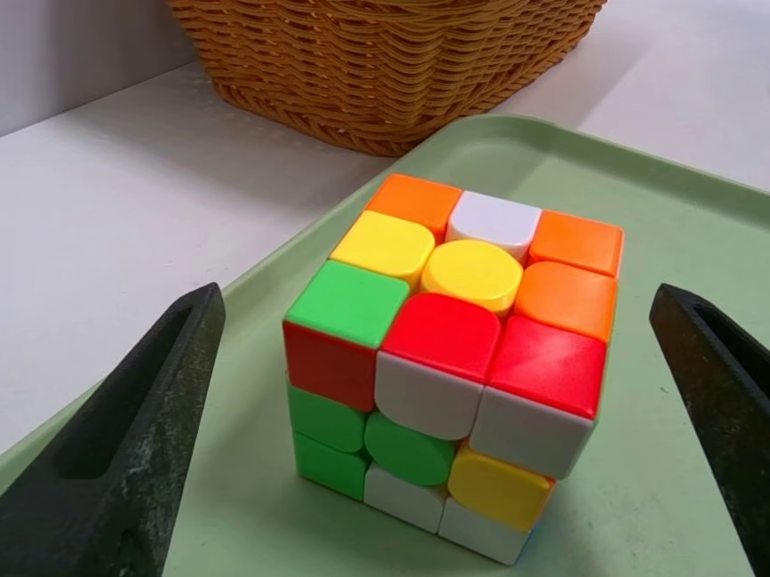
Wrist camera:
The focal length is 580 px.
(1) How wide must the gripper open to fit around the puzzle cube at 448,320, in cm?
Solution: 6 cm
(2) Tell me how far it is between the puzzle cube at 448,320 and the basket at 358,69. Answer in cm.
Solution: 16 cm
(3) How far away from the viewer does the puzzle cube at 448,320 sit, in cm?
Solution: 10 cm
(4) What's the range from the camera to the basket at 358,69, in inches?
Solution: 9 in
